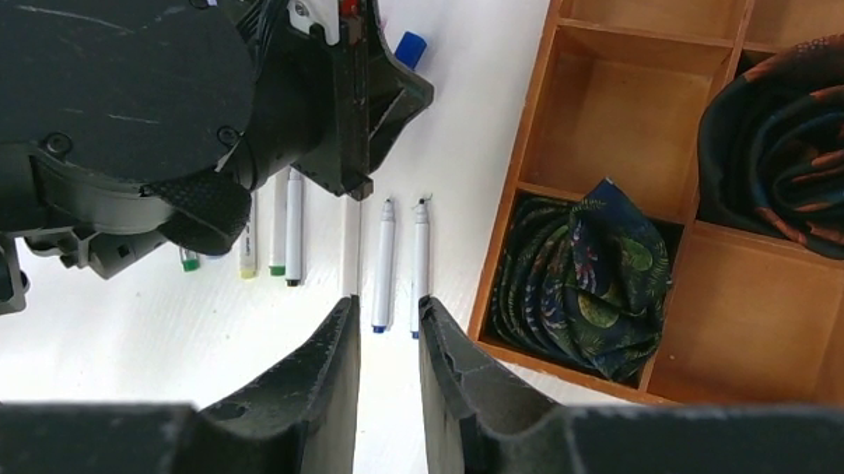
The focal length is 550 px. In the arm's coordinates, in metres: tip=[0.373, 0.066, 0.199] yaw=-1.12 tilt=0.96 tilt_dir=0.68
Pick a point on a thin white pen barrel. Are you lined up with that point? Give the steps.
Thin white pen barrel: pixel (298, 248)
Spot straight below the gripper: (475, 283)
Offset right in the image ≈ -0.125 m
Offset up in the image ≈ 0.021 m
Image right, in the arm's axes = (cos(yaw), sin(yaw)) = (cos(-1.12), sin(-1.12)) = (0.436, -0.900)
Image up, in the arm's axes = (-sin(yaw), cos(yaw)) = (0.900, 0.436)
Move = offset right × image right + offset up × image up = -0.125 × (0.436, -0.900) + 0.021 × (0.900, 0.436) = (-0.036, 0.122) m
New position = tip + move = (0.373, 0.066) + (-0.036, 0.122) = (0.337, 0.188) m
Length of the move = √((-0.036)² + 0.122²) = 0.127 m
Lined up (within 0.02 m)? 0.127 ≥ 0.02, so no
